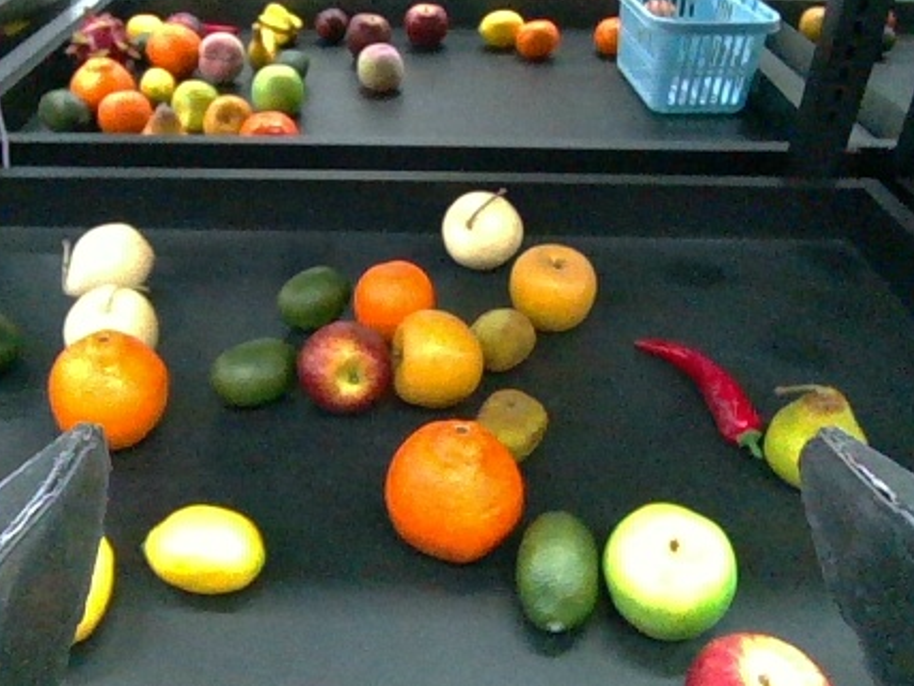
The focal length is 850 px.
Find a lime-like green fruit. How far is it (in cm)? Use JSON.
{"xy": [560, 569], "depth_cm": 54.9}
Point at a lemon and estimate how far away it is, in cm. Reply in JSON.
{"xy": [203, 548], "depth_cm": 57.4}
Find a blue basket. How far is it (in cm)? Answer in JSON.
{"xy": [697, 39], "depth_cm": 133.4}
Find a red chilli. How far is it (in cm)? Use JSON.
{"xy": [727, 394], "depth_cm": 73.4}
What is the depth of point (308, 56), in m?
1.591
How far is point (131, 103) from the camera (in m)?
1.325
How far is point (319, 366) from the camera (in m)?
0.725
